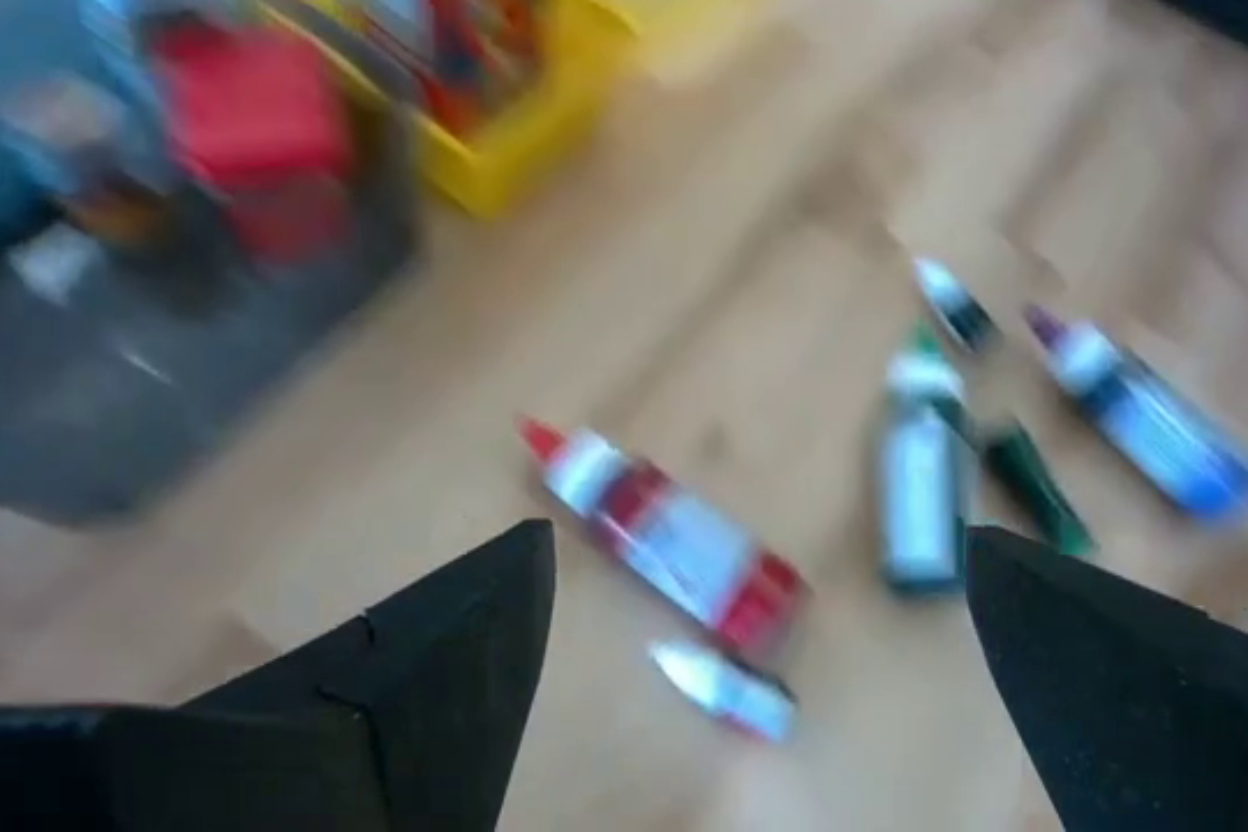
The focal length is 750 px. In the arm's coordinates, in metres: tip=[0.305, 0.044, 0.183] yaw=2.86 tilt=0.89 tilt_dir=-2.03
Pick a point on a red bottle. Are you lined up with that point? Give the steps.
Red bottle: at (680, 544)
Where the gripper would land if lowered vertically: (620, 726)
Error right in the image ≈ 0.014 m
Error up in the image ≈ 0.054 m
Image right, in the arm's axes = (cos(yaw), sin(yaw)) = (cos(2.86), sin(2.86)) = (-0.961, 0.278)
Image up, in the arm's axes = (-sin(yaw), cos(yaw)) = (-0.278, -0.961)
Move = error right · image right + error up · image up = 0.014 · (-0.961, 0.278) + 0.054 · (-0.278, -0.961) = (-0.028, -0.048) m
New position = tip + move = (0.305, 0.044) + (-0.028, -0.048) = (0.277, -0.004) m
Distance to move = √((-0.028)² + (-0.048)²) = 0.056 m
Lined up (within 0.02 m)? 0.056 ≥ 0.02, so no
